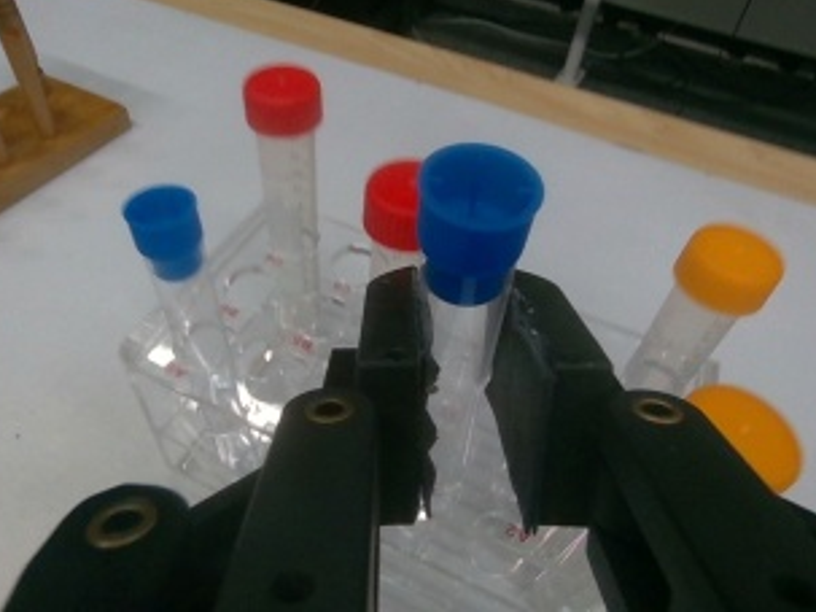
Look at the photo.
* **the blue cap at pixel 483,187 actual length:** 0.8 inches.
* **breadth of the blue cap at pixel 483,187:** 0.5 inches.
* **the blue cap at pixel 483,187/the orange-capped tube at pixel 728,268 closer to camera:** The blue cap.
